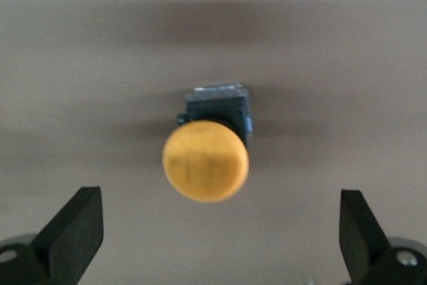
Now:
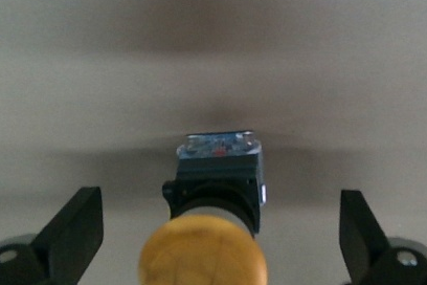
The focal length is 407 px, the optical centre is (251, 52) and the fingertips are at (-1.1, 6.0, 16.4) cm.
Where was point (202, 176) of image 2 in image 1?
[204, 110]
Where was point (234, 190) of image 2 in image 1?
[227, 116]
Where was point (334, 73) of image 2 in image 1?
[302, 41]
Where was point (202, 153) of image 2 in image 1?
[204, 97]
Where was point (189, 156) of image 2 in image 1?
[195, 99]
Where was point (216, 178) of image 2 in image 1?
[214, 111]
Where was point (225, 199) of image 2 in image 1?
[220, 119]
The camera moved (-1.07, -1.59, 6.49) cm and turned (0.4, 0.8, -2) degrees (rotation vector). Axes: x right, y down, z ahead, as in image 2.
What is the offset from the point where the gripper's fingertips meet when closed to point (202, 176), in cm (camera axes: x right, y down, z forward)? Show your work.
Match in image 1: (204, 110)
Lens distortion: small
With the camera's turn undone = (204, 110) rotated by (-0.4, -0.8, 2) degrees = (196, 111)
Parallax in y = 111 − 176 = -65 px
Pixels from centre = 111 − 52 = 59 px
Depth = (focal length × move down − pixels from centre × move ahead) ÷ parallax = (407 × (-1.59) − 59 × 6.49) ÷ (-65) = (-647.13 − 382.91) ÷ (-65) = -1030.04 ÷ (-65) = 15.8 cm
Right of the camera = (x − centre x) × depth ÷ focal length = (202 − 251) × 15.8 ÷ 407 = -1.9 cm
Down from the camera = (y − centre y) × depth ÷ focal length = (176 − 52) × 15.8 ÷ 407 = 4.8 cm
From the fingertips = (right, down, depth) − fingertips = (-1.9, 4.8, 15.8) − (-1.1, 6.0, 16.4) = (-0.8, -1.2, -0.6) cm
If I closed now, would that point be between the fingertips? maybe
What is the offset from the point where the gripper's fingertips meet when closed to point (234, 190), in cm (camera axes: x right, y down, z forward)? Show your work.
Match in image 1: (227, 116)
Lens distortion: small
With the camera's turn undone = (227, 116) rotated by (-0.4, -0.8, 2) degrees = (219, 118)
Parallax in y = 118 − 190 = -72 px
Pixels from centre = 118 − 52 = 66 px
Depth = (focal length × move down − pixels from centre × move ahead) ÷ parallax = (407 × (-1.59) − 66 × 6.49) ÷ (-72) = (-647.13 − 428.34) ÷ (-72) = -1075.47 ÷ (-72) = 14.9 cm
Right of the camera = (x − centre x) × depth ÷ focal length = (234 − 251) × 14.9 ÷ 407 = -0.6 cm
Down from the camera = (y − centre y) × depth ÷ focal length = (190 − 52) × 14.9 ÷ 407 = 5.1 cm
From the fingertips = (right, down, depth) − fingertips = (-0.6, 5.1, 14.9) − (-1.1, 6.0, 16.4) = (0.5, -0.9, -1.5) cm
If I closed now, would that point be between the fingertips? maybe
